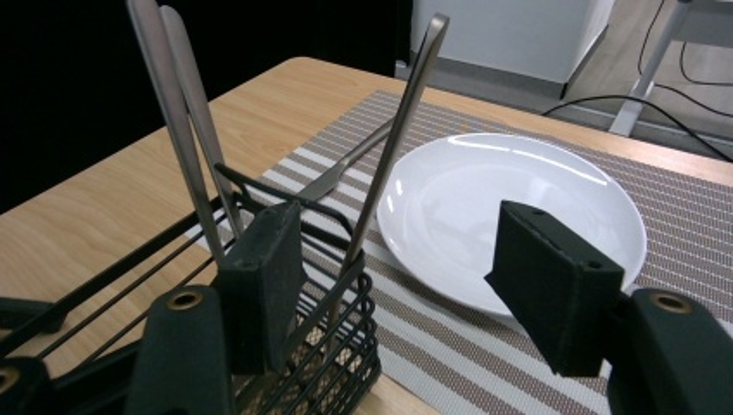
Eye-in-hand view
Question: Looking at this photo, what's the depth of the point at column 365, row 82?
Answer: 51.3 cm.

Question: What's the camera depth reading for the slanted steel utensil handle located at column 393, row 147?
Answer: That's 10.9 cm.

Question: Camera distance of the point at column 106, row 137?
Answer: Approximately 89.9 cm.

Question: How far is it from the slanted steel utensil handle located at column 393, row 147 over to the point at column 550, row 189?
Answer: approx 26.7 cm

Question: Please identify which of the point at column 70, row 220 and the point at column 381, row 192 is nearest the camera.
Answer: The point at column 381, row 192, by the look of it.

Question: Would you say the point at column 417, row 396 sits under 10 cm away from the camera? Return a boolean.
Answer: false

